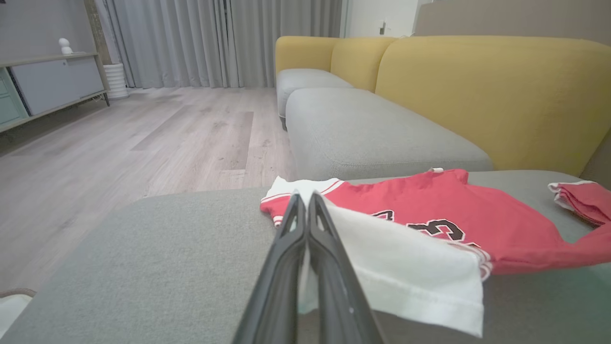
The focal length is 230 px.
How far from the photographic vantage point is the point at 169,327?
21.7cm

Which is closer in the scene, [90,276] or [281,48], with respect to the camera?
[90,276]

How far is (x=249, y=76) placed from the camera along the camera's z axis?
11.055 ft

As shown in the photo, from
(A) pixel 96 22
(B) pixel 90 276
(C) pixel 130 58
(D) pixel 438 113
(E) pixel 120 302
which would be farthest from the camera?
(C) pixel 130 58

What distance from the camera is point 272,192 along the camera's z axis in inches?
16.04

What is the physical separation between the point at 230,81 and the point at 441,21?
278.2cm

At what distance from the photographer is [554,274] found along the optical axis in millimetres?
271

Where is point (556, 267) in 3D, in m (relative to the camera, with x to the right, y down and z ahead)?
(0.300, 0.102, 0.262)

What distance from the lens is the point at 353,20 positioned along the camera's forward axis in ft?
8.988

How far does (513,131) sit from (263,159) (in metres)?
1.126

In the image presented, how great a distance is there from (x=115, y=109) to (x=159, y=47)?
4.348ft

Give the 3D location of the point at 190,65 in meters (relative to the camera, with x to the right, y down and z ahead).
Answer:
(-1.575, -1.614, 3.167)

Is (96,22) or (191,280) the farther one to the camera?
(96,22)

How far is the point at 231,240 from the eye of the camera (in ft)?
1.035

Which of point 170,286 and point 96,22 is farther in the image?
point 96,22

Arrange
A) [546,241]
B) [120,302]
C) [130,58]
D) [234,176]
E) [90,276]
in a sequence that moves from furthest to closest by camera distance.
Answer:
[130,58]
[234,176]
[546,241]
[90,276]
[120,302]

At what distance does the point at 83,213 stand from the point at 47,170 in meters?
0.593

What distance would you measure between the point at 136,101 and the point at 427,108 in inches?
113.36

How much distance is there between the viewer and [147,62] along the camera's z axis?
120.03 inches

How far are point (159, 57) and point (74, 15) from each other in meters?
0.940

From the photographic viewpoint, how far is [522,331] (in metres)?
0.216

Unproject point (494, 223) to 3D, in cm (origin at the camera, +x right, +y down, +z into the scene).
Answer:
(28.2, 6.1, 34.0)

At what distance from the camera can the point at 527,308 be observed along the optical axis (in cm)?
23.5
